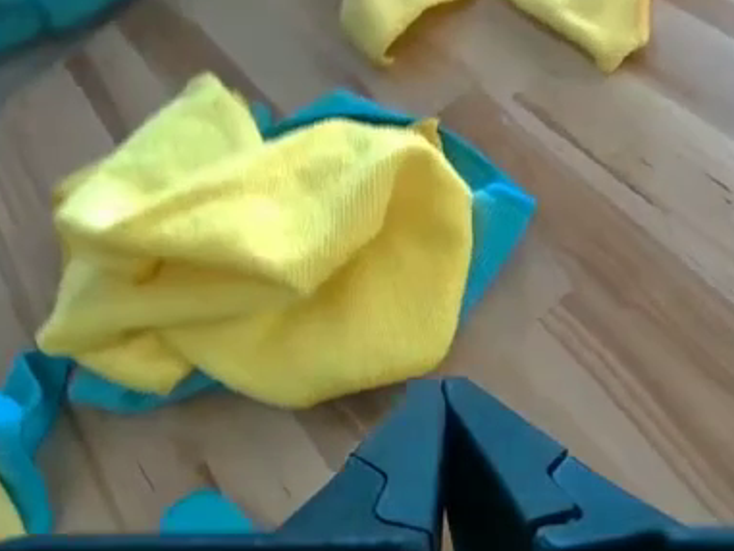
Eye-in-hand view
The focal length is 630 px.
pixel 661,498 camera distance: 21.3 cm
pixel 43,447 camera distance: 30.5 cm
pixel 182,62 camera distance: 40.5 cm
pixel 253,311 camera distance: 25.4 cm
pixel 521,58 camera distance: 32.0 cm
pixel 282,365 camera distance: 24.9 cm
